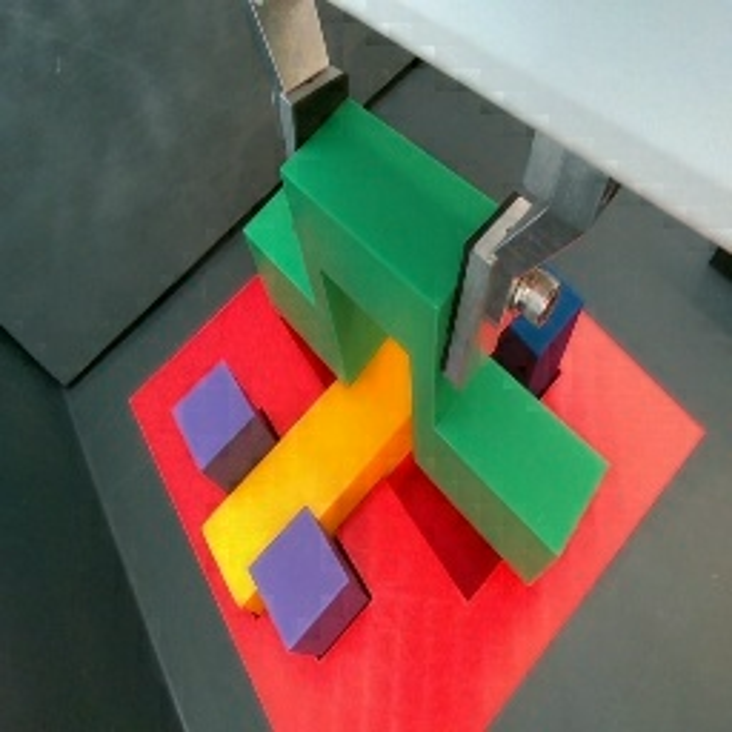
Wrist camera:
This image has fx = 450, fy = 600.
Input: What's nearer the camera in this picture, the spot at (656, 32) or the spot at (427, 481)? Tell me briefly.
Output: The nearer one is the spot at (656, 32).
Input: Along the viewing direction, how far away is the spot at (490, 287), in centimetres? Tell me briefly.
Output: Approximately 11.2 centimeters.
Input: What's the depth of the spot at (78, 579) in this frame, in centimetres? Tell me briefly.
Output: The camera is 26.7 centimeters from the spot at (78, 579).
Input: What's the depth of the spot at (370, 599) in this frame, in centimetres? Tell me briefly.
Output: It's about 22.1 centimeters away.
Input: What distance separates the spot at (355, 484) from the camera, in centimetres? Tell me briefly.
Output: About 21.7 centimeters.
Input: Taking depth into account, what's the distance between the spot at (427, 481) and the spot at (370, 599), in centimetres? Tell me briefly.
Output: Roughly 5.3 centimeters in a straight line.
